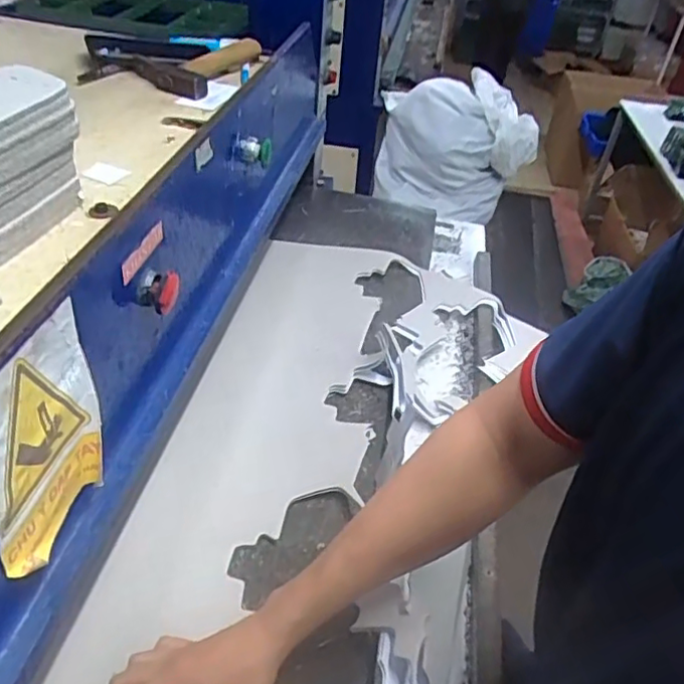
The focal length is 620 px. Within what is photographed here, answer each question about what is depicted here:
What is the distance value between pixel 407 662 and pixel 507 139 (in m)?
1.437

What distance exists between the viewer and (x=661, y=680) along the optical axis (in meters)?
0.253

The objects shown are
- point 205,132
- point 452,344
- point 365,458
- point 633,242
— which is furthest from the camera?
point 633,242

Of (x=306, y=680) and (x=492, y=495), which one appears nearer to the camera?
(x=492, y=495)

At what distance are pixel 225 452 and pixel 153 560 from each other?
0.145 metres

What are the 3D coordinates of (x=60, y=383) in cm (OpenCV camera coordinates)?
(-19.6, 2.9, 43.4)

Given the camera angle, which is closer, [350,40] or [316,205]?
[316,205]

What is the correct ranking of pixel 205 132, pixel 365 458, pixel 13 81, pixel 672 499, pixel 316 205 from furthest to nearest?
pixel 316 205 > pixel 365 458 > pixel 205 132 > pixel 13 81 > pixel 672 499

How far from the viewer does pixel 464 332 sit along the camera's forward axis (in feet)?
3.248

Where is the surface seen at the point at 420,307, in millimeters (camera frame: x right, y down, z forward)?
(125, -55, 991)

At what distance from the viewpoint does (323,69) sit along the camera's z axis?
3.974 ft

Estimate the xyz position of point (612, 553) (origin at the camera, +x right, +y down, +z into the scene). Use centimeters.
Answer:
(13.9, 10.9, 32.2)

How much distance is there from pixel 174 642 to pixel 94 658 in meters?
0.082

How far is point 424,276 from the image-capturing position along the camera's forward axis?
1.076 meters

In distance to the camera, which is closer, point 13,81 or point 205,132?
point 13,81

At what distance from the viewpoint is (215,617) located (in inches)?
23.41

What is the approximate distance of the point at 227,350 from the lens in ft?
3.004

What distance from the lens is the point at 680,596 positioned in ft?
0.835

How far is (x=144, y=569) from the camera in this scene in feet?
1.974

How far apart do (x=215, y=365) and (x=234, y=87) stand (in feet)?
1.199

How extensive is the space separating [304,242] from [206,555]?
0.608m

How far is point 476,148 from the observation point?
1.686 meters

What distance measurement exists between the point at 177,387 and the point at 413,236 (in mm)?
650
